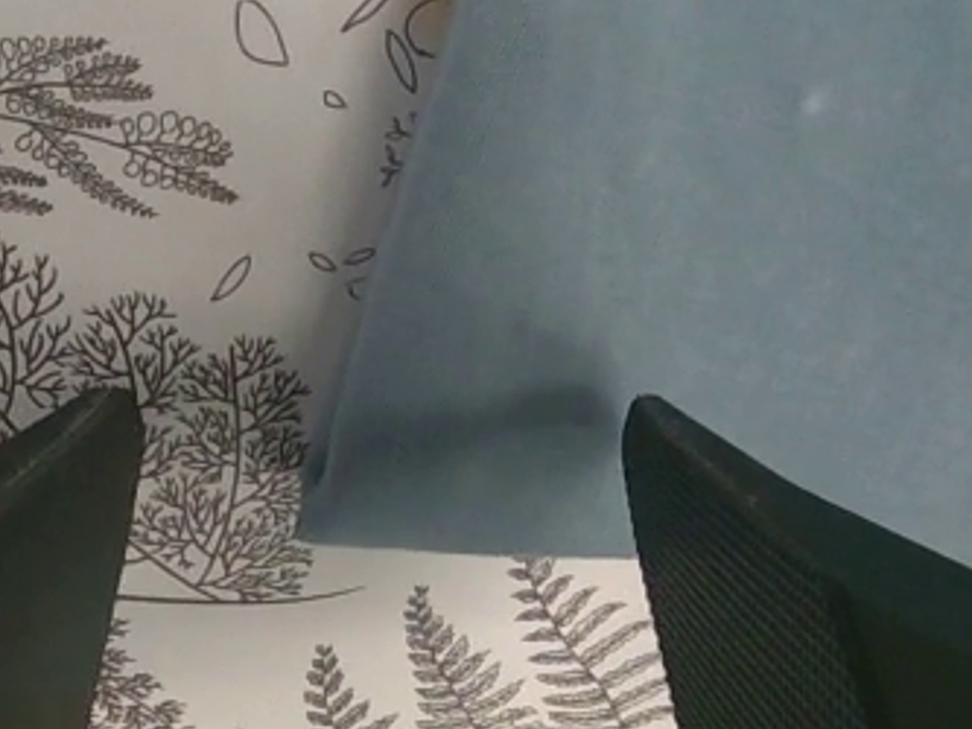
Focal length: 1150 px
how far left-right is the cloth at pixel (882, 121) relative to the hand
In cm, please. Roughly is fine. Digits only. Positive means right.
7
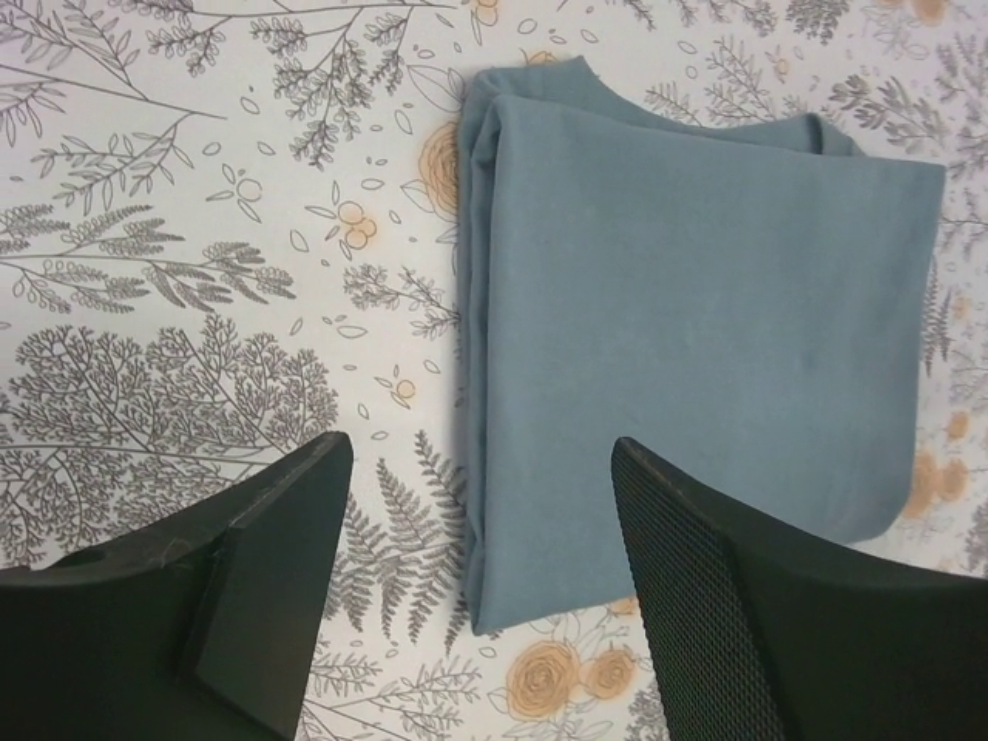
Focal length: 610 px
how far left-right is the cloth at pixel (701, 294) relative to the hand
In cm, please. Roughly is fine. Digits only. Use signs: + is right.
10
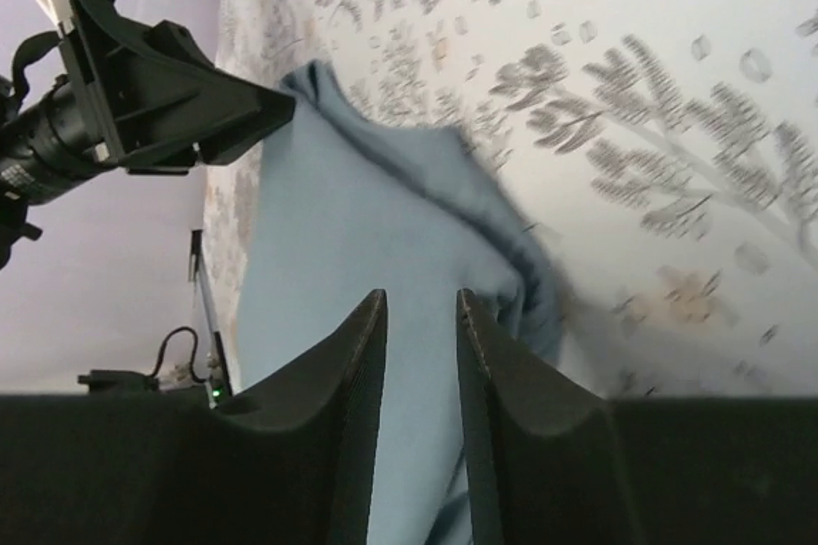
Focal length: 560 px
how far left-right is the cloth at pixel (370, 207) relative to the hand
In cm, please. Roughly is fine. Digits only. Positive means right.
-2
